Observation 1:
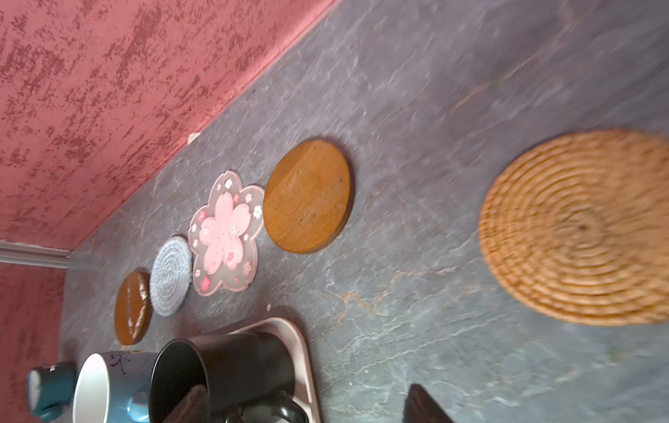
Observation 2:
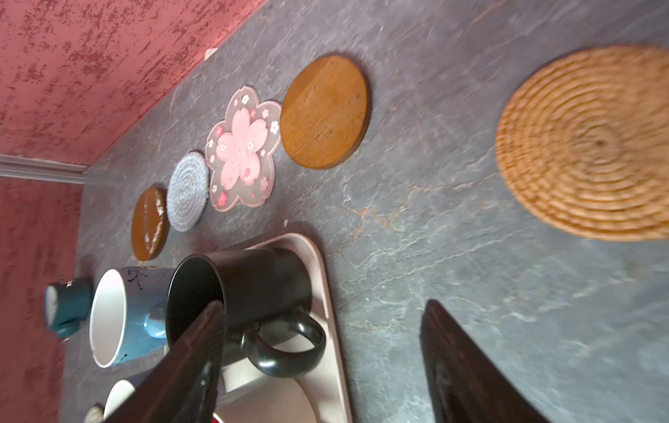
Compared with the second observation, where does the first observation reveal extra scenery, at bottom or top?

Top

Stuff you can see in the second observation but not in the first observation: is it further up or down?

Down

